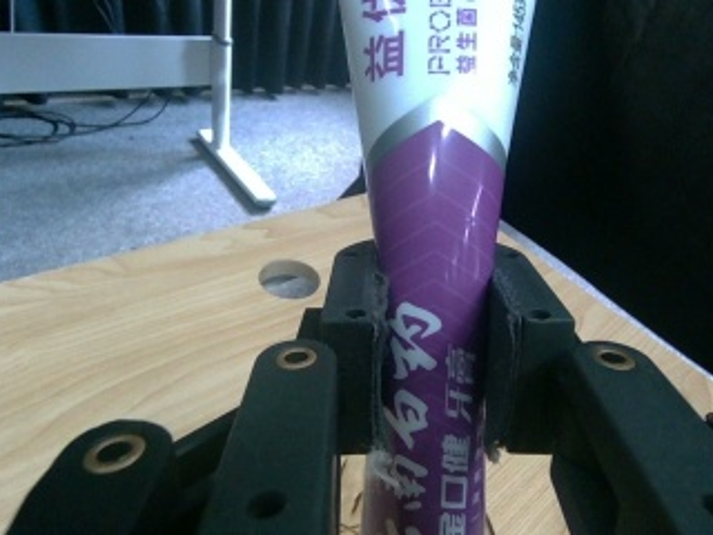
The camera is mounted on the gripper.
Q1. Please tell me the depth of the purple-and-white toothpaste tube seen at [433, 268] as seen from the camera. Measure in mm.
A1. 86

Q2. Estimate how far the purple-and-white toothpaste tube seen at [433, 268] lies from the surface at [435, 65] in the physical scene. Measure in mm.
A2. 35

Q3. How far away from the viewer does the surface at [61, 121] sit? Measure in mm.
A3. 1733

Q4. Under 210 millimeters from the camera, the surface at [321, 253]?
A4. Nope

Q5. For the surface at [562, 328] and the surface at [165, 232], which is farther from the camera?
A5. surface at [165, 232]

